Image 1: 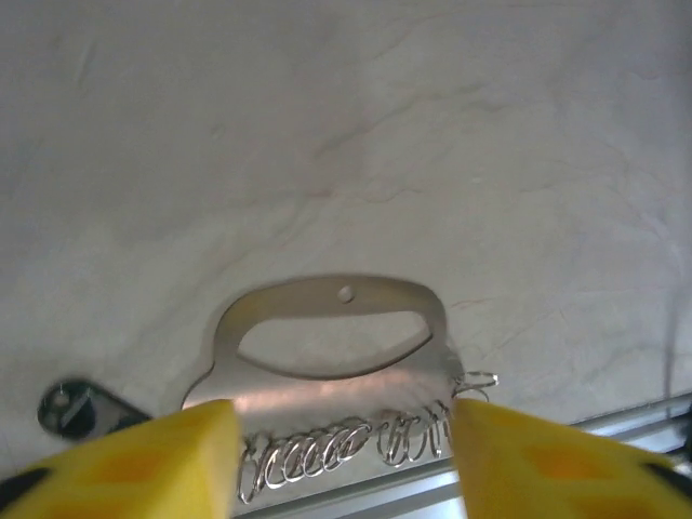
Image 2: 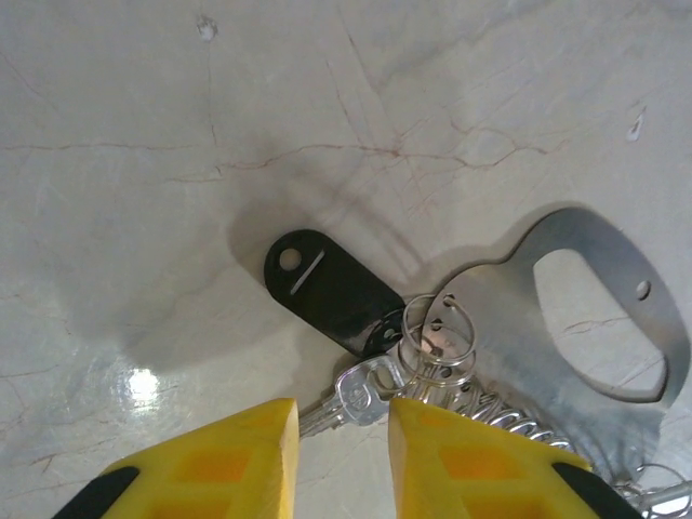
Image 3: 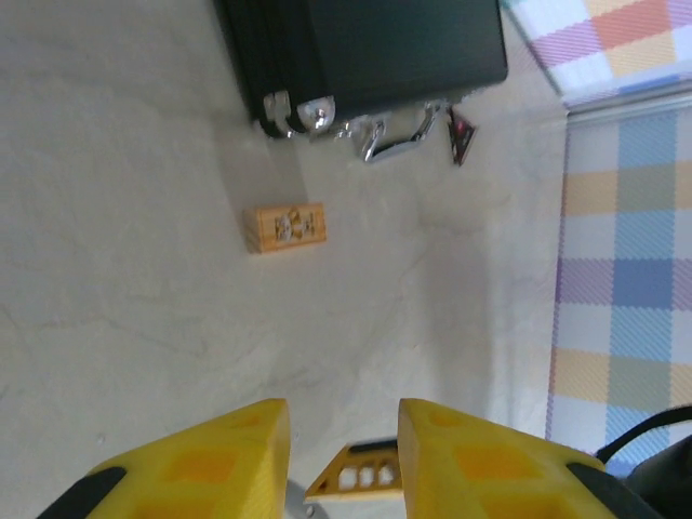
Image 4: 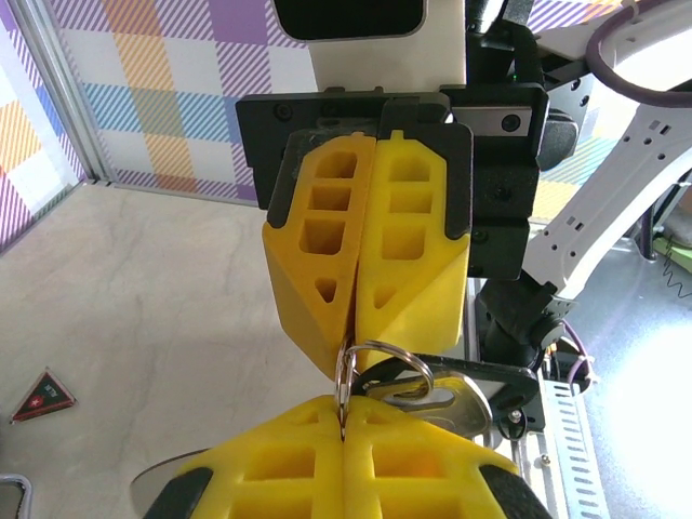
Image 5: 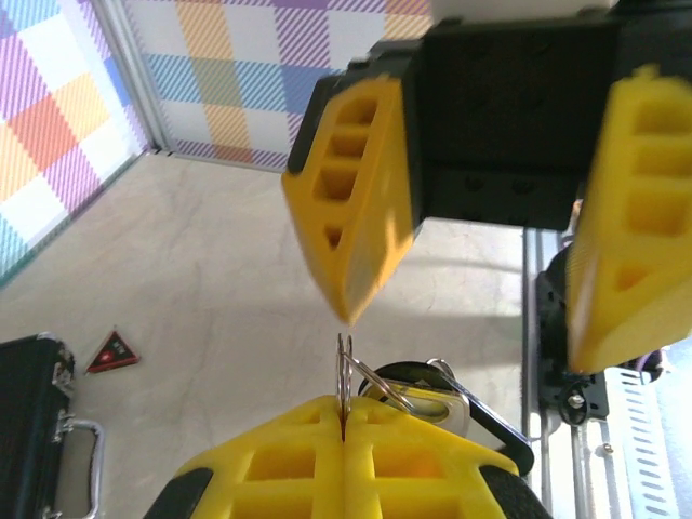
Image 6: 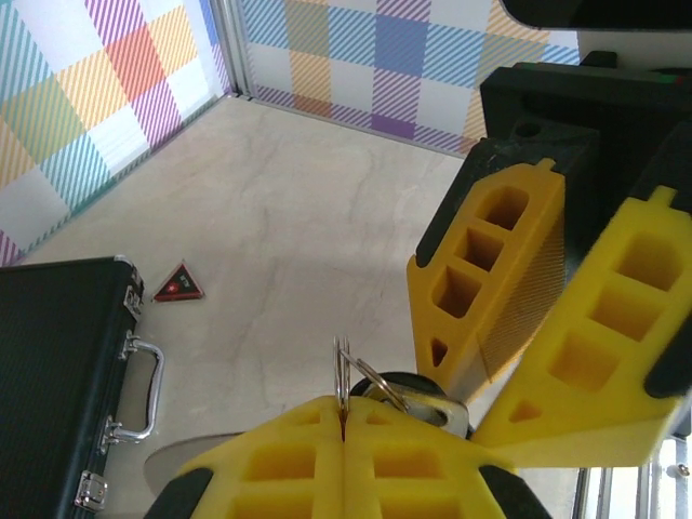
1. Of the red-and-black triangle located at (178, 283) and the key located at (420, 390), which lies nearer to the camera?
The key.
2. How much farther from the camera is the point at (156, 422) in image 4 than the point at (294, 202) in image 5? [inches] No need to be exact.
15 inches.
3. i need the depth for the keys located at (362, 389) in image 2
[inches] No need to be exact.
Around 5 inches.
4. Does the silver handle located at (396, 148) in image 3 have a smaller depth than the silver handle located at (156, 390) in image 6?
Yes.
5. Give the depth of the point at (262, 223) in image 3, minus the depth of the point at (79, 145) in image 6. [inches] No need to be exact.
-14 inches.
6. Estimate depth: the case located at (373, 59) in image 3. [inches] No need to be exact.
Around 10 inches.
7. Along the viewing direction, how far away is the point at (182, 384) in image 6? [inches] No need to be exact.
Around 18 inches.
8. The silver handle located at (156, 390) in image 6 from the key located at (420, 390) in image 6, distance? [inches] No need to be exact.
Around 17 inches.
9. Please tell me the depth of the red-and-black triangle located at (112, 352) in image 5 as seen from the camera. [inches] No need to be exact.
Around 20 inches.
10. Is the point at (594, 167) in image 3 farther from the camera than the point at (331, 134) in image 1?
Yes.
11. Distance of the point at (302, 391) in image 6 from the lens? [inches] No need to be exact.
Around 18 inches.
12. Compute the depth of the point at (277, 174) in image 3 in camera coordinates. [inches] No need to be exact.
Around 12 inches.
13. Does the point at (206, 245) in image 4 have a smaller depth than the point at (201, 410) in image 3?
No.
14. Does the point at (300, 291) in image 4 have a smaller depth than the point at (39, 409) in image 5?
Yes.
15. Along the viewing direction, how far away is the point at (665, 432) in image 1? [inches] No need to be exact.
Around 13 inches.
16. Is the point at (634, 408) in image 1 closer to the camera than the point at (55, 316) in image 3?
No.
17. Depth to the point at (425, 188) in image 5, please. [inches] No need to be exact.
Around 6 inches.
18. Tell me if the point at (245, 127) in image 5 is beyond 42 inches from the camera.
No.
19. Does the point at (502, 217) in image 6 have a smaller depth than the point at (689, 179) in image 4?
Yes.
